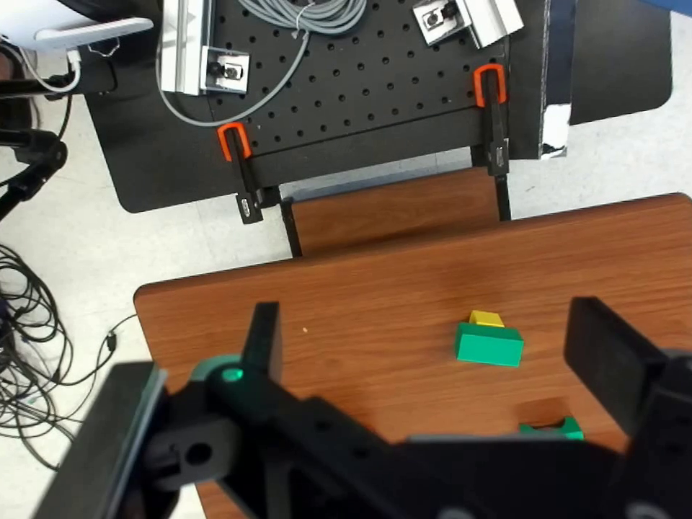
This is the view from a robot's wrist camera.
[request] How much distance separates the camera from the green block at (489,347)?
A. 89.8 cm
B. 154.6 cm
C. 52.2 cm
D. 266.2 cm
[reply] C. 52.2 cm
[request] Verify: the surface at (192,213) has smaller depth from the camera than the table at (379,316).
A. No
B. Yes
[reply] A. No
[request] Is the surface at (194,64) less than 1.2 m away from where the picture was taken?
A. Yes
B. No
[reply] A. Yes
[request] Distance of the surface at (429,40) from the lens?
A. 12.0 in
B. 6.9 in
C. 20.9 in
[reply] C. 20.9 in
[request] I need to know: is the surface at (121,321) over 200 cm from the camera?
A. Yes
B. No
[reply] B. No
